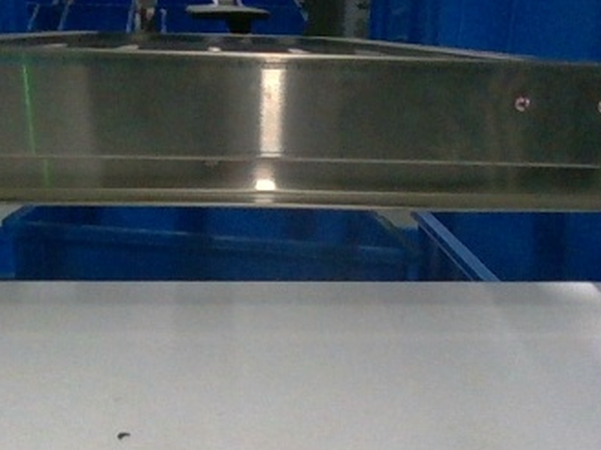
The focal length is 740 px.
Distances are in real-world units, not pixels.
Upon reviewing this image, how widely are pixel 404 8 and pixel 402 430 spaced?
2.472ft

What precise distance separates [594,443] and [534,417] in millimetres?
36

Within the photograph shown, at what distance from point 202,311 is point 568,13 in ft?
2.18

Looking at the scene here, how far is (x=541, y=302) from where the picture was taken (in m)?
0.58

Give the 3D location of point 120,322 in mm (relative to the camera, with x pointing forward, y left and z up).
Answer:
(506, 127, -69)

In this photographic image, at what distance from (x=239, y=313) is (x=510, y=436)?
0.21 m

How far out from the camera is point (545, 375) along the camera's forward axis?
480mm

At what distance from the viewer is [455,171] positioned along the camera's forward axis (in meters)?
0.51

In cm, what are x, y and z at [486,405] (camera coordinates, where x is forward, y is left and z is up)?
(44.5, -11.3, -11.1)

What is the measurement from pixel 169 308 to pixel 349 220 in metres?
0.40

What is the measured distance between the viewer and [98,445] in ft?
1.26

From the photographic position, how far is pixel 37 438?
0.39 m

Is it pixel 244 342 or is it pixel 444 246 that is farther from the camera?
pixel 444 246

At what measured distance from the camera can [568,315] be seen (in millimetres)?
559

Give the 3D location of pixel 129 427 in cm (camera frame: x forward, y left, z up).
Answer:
(40.2, 9.7, -11.5)

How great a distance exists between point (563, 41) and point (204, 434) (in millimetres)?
760

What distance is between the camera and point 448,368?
48.0cm

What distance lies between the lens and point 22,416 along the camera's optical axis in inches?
15.97

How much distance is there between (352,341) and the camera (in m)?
0.51
